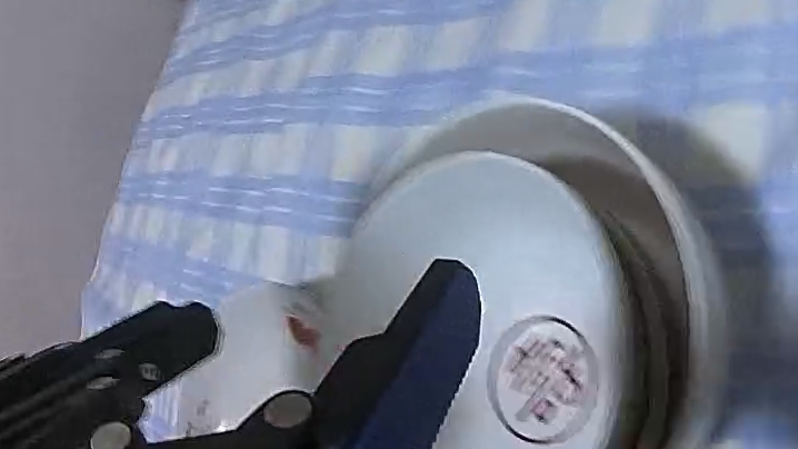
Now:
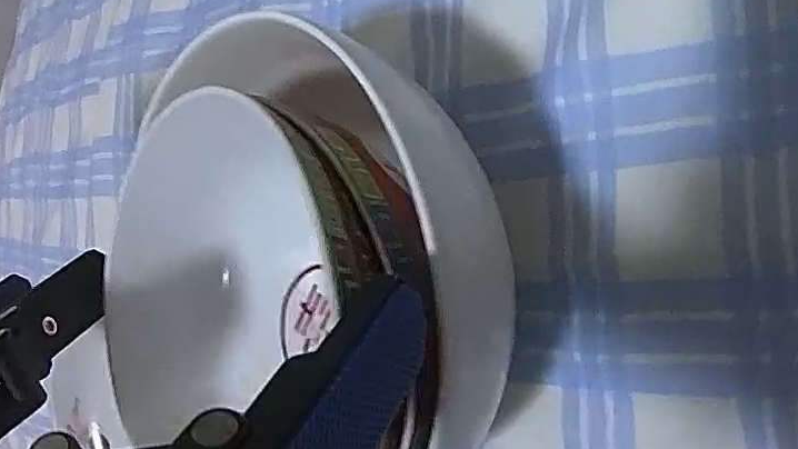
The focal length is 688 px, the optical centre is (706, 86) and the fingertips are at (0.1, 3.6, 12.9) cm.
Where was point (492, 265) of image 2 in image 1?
[718, 337]
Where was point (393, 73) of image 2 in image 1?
[656, 169]
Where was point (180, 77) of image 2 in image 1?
[445, 138]
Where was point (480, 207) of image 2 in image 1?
[723, 284]
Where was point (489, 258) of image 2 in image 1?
[717, 331]
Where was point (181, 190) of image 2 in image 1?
[435, 233]
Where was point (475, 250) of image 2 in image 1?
[710, 325]
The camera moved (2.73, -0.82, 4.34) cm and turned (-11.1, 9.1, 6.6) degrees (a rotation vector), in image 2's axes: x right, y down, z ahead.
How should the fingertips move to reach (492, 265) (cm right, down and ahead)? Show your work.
In image 1: (718, 337)
Lens distortion: too large to triangulate
Estimated depth ≈ 14.4 cm
Right of the camera ≈ -4.7 cm
Down from the camera ≈ 4.0 cm
Offset = (right, down, depth) - fingertips = (-4.7, 4.0, 14.4) - (0.1, 3.6, 12.9) = (-4.8, 0.4, 1.5) cm
Is that point where the fingertips would close? maybe
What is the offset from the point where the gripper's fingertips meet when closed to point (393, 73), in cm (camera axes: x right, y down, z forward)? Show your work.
In image 1: (656, 169)
Lens distortion: too large to triangulate
Estimated depth ≈ 14.3 cm
Right of the camera ≈ -7.0 cm
Down from the camera ≈ -0.3 cm
Offset = (right, down, depth) - fingertips = (-7.0, -0.3, 14.3) - (0.1, 3.6, 12.9) = (-7.1, -3.9, 1.4) cm
Is that point where the fingertips would close? no
